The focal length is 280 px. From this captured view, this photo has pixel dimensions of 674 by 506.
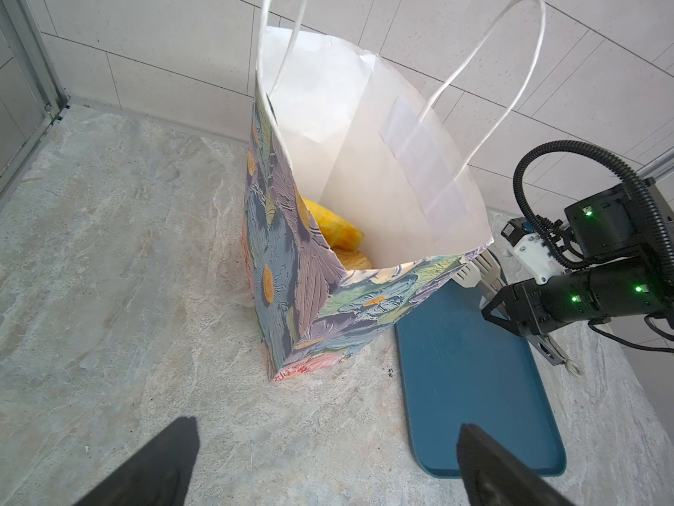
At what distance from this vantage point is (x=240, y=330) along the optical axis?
14.41 inches

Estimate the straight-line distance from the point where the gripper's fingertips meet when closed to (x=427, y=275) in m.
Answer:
0.12

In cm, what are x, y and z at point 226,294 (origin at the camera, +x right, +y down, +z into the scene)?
(-15.3, 5.5, 38.3)

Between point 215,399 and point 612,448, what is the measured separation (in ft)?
2.13

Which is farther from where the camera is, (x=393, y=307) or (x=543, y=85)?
(x=543, y=85)

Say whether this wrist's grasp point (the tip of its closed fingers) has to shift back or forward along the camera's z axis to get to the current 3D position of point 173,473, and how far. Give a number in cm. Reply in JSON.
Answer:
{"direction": "back", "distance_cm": 2.0}

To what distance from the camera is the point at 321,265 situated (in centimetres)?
15.7

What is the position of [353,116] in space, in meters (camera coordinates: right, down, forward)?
(0.018, -0.143, 0.328)

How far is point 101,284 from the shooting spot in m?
0.34

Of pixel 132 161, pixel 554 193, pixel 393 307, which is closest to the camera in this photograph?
pixel 393 307

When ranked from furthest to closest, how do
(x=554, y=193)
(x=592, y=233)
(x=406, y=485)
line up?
(x=554, y=193), (x=406, y=485), (x=592, y=233)

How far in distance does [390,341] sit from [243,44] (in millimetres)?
485

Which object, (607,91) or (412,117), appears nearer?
(412,117)

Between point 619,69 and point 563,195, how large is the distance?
1.006 ft

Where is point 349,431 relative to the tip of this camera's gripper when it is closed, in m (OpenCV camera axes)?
(0.019, 0.155, 0.258)

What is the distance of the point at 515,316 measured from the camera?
403 millimetres

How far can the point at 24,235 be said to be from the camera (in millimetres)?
334

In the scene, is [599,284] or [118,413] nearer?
[118,413]

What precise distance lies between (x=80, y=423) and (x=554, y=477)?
617mm

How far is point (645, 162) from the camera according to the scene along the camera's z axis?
686mm

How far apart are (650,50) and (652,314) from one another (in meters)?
0.45

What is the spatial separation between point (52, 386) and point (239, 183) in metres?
0.34

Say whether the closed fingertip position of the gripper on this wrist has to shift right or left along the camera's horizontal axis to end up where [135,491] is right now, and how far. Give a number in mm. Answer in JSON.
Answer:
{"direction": "left", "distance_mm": 40}

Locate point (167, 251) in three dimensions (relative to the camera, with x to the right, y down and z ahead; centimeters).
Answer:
(-23.5, -0.2, 38.6)

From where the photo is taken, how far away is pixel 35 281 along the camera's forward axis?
31.4 centimetres

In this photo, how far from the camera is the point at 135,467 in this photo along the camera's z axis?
62mm

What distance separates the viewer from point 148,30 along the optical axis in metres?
0.43
